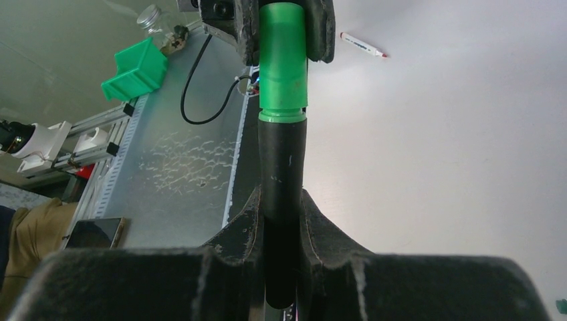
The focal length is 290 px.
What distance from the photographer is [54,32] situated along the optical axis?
147.4 cm

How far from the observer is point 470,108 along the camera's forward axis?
1.182ft

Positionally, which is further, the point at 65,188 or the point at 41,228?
the point at 65,188

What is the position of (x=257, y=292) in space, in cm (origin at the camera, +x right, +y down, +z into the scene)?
(-0.7, 3.3, 7.1)

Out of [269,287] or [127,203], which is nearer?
[269,287]

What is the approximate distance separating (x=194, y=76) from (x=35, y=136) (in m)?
0.514

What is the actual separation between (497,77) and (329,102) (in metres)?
0.226

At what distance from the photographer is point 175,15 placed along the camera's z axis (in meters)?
0.819

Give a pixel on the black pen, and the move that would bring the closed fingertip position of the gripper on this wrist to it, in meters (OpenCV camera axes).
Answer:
(282, 194), offset (0.000, -0.006, -0.053)

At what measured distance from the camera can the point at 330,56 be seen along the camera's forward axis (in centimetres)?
8.7

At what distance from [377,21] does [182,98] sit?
0.445 metres

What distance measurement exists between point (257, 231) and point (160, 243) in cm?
47.2

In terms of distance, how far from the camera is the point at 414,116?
15.38 inches

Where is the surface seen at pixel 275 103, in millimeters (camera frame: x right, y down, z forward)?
(-3, -17, 88)

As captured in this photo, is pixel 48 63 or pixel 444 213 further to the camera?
pixel 48 63

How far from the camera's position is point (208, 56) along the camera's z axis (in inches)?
28.49

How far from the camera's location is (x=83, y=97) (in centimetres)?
180.0

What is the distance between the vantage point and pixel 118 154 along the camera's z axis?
70.8cm
